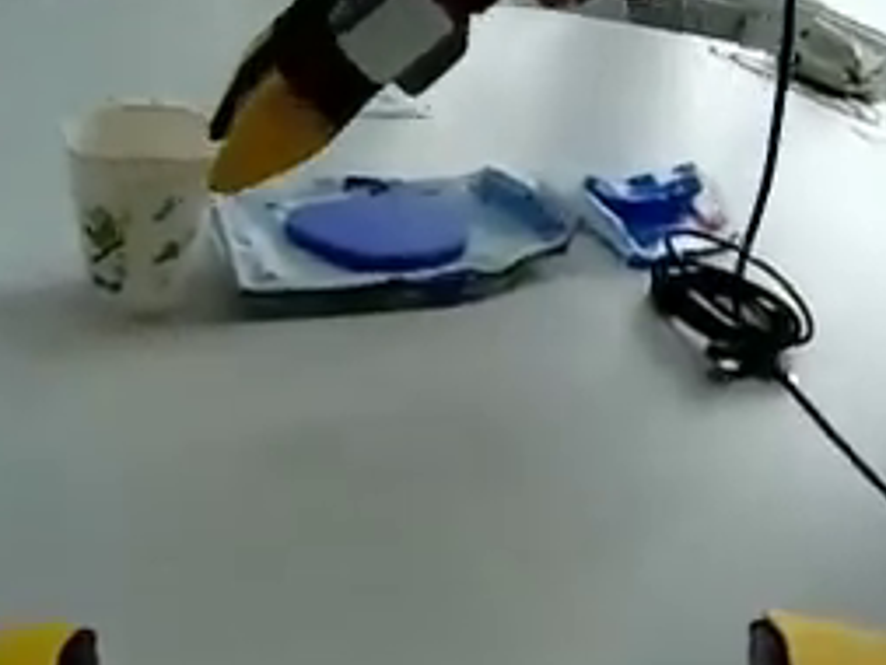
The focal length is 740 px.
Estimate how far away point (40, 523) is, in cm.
21.5
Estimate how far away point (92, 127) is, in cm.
30.6
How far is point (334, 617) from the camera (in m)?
0.213
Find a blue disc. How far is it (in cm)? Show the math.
Pixel: (358, 229)
Opposite edges: (288, 231), (467, 231)
Size in pixels = 467 - 288 = 179 px
Actual size ≈ 10.2 cm
Depth = focal length * actual size / size in pixels = 740 * 10.2 / 179 = 42.2 cm
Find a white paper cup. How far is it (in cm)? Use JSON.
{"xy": [134, 166], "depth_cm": 27.2}
